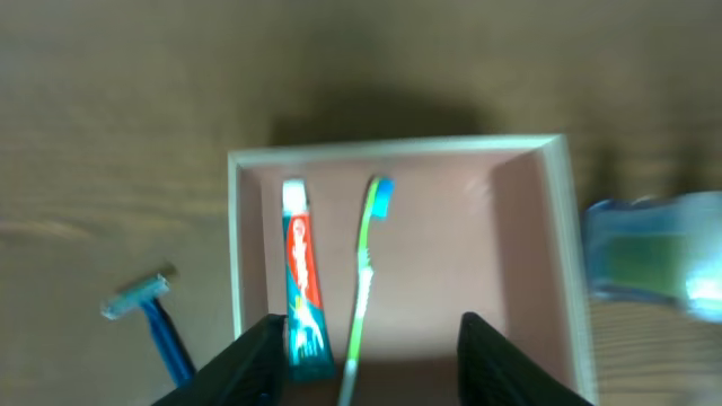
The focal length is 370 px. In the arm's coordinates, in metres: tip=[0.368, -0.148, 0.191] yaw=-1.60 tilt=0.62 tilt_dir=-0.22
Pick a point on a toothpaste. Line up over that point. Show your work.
Toothpaste: at (309, 345)
Going straight down, the gripper lands at: (328, 282)
Offset right in the picture ≈ -0.015 m
Offset up in the picture ≈ -0.045 m
Picture right, in the arm's axes = (cos(yaw), sin(yaw)) = (cos(-1.60), sin(-1.60)) = (-0.029, -1.000)
Picture up, in the arm's axes = (-sin(yaw), cos(yaw)) = (1.000, -0.029)
Move = offset right × picture right + offset up × picture up = -0.015 × (-0.029, -1.000) + (-0.045) × (1.000, -0.029) = (-0.045, 0.016) m
New position = tip + move = (0.368, -0.148) + (-0.045, 0.016) = (0.323, -0.132) m
Length of the move = √((-0.045)² + 0.016²) = 0.048 m
Lined up before moving (within 0.02 m)? 0.048 ≥ 0.02, so no
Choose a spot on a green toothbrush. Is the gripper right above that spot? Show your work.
Green toothbrush: at (379, 192)
Going straight down, the gripper lands at: (328, 282)
Offset right in the picture ≈ 0.038 m
Offset up in the picture ≈ 0.071 m
Picture right, in the arm's axes = (cos(yaw), sin(yaw)) = (cos(-1.60), sin(-1.60)) = (-0.029, -1.000)
Picture up, in the arm's axes = (-sin(yaw), cos(yaw)) = (1.000, -0.029)
Move = offset right × picture right + offset up × picture up = 0.038 × (-0.029, -1.000) + 0.071 × (1.000, -0.029) = (0.070, -0.040) m
New position = tip + move = (0.368, -0.148) + (0.070, -0.040) = (0.438, -0.188) m
Length of the move = √(0.070² + (-0.040)²) = 0.081 m
Lined up (within 0.02 m)? 0.081 ≥ 0.02, so no
